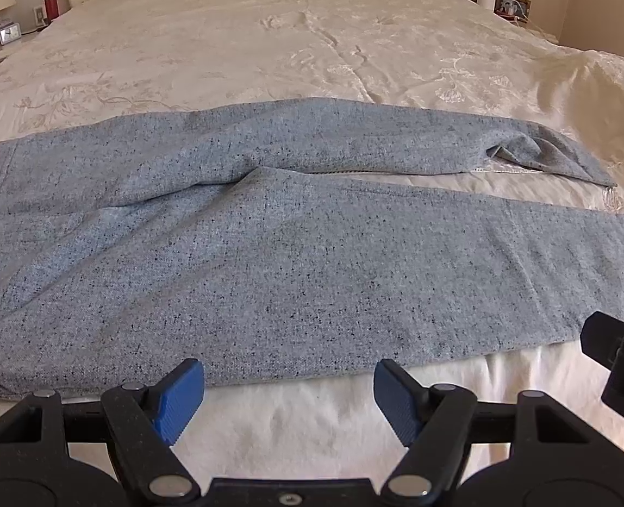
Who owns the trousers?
The photo can't show who owns them.

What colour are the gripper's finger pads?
The gripper's finger pads are blue.

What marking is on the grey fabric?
Small dark flecks.

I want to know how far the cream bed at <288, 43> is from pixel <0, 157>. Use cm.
Straight line: 58.6 centimeters.

